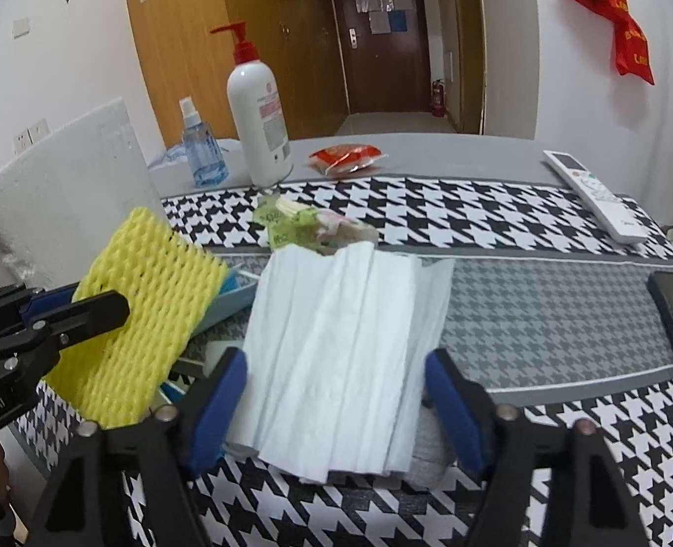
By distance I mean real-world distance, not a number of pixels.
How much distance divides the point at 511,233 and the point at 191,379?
0.842ft

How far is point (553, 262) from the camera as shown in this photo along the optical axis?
18.6 centimetres

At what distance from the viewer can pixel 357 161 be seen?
0.313 metres

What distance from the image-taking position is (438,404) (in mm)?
94

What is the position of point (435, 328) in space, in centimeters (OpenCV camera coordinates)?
(4.4, 2.4, 12.7)

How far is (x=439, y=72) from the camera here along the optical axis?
282.2 centimetres

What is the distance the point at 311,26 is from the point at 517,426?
9.322 feet

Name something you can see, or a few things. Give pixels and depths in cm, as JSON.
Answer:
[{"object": "pump bottle", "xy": [259, 119], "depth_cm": 28.2}, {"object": "light blue tray", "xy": [229, 302], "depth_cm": 18.4}, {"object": "blue spray bottle", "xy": [200, 154], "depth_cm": 34.9}, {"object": "houndstooth cloth", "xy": [483, 218], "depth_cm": 23.6}, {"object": "crumpled green wrapper", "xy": [301, 228], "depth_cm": 20.4}, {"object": "grey cloth", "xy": [426, 460], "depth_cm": 9.1}]

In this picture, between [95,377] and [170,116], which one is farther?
[170,116]

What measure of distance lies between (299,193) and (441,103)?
3430 millimetres

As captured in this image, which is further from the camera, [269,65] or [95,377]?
[269,65]

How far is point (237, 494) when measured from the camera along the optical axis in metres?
0.108

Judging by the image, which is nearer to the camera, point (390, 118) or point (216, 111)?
point (216, 111)

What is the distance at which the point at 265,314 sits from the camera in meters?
0.138

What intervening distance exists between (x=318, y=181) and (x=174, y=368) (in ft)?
0.799

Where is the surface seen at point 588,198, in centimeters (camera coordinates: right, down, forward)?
(25.4, -7.5, 21.8)

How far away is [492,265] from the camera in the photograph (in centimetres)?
19.4

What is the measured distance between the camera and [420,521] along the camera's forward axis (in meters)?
0.091
